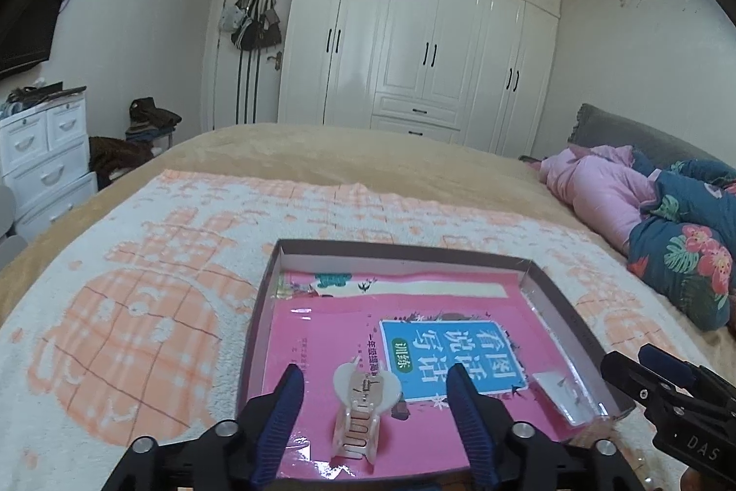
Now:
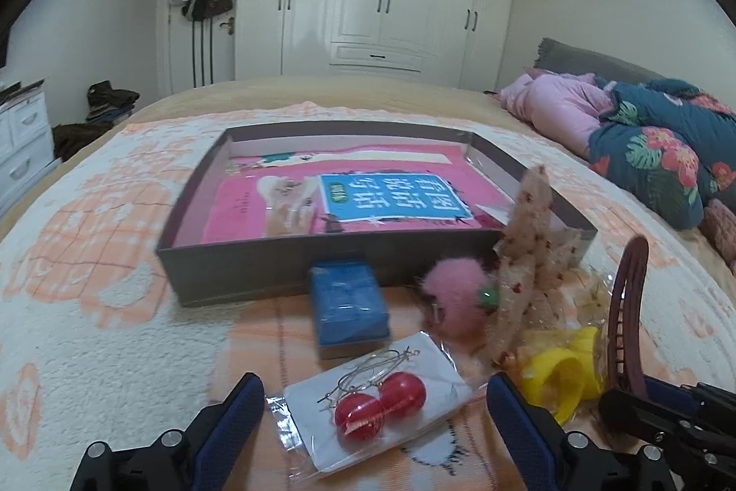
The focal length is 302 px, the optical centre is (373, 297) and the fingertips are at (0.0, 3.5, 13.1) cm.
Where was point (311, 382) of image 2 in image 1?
out of view
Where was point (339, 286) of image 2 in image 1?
out of view
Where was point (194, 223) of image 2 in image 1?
[253, 385]
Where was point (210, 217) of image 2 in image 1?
[265, 371]
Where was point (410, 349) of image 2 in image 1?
out of view
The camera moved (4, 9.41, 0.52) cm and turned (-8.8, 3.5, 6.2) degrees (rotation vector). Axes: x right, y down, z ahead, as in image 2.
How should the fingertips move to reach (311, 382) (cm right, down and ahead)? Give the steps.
Same point in image 1: out of view, so can't triangulate
Depth ≈ 11.1 cm
Right of the camera = (x - centre x) * depth / focal length = (311 - 373) * 11.1 / 302 = -2.3 cm
Down from the camera = (y - centre y) * depth / focal length = (382 - 297) * 11.1 / 302 = 3.1 cm
Offset = (right, down, depth) - fingertips = (-2.3, 3.1, 11.1) - (0.0, 3.5, 13.1) = (-2.3, -0.4, -2.0) cm
Would the fingertips close on that exact spot? maybe
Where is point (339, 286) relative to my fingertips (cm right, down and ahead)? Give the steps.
Same point in image 1: out of view, so can't triangulate
Depth ≈ 13.3 cm
Right of the camera = (x - centre x) * depth / focal length = (339 - 373) * 13.3 / 302 = -1.5 cm
Down from the camera = (y - centre y) * depth / focal length = (286 - 297) * 13.3 / 302 = -0.5 cm
Offset = (right, down, depth) - fingertips = (-1.5, -0.5, 13.3) - (0.0, 3.5, 13.1) = (-1.5, -4.0, 0.2) cm
Would the fingertips close on that exact spot? no
